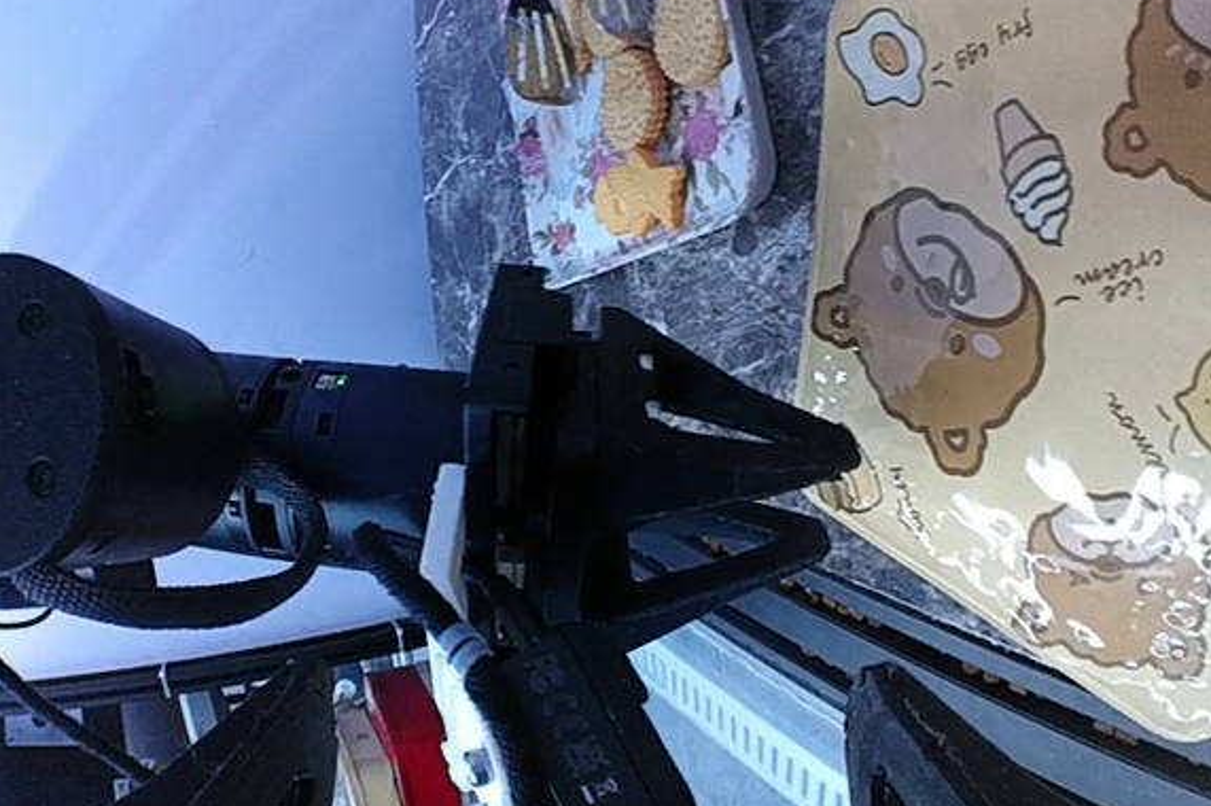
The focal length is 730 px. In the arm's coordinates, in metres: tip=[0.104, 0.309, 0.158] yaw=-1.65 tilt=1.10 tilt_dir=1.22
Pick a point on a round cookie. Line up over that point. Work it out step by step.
Round cookie: pixel (690, 37)
Spot straight below the gripper: (1071, 487)
Offset right in the picture ~ -0.171 m
Offset up in the picture ~ 0.134 m
Picture right, in the arm's axes = (cos(yaw), sin(yaw)) = (cos(-1.65), sin(-1.65)) = (-0.079, -0.997)
Picture up, in the arm's axes = (-sin(yaw), cos(yaw)) = (0.997, -0.079)
Move = offset right * picture right + offset up * picture up = -0.171 * (-0.079, -0.997) + 0.134 * (0.997, -0.079) = (0.147, 0.160) m
Goal = tip + move = (0.104, 0.309) + (0.147, 0.160) = (0.251, 0.469) m
Distance to move = sqrt(0.147**2 + 0.160**2) = 0.217 m
Lined up already (within 0.02 m)? 0.217 >= 0.02, so no
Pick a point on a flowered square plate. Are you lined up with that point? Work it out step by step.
Flowered square plate: pixel (720, 128)
Spot straight below the gripper: (1071, 487)
Offset right in the picture ~ -0.167 m
Offset up in the picture ~ 0.096 m
Picture right, in the arm's axes = (cos(yaw), sin(yaw)) = (cos(-1.65), sin(-1.65)) = (-0.079, -0.997)
Picture up, in the arm's axes = (-sin(yaw), cos(yaw)) = (0.997, -0.079)
Move = offset right * picture right + offset up * picture up = -0.167 * (-0.079, -0.997) + 0.096 * (0.997, -0.079) = (0.109, 0.159) m
Goal = tip + move = (0.104, 0.309) + (0.109, 0.159) = (0.213, 0.468) m
Distance to move = sqrt(0.109**2 + 0.159**2) = 0.193 m
Lined up (within 0.02 m)? 0.193 >= 0.02, so no
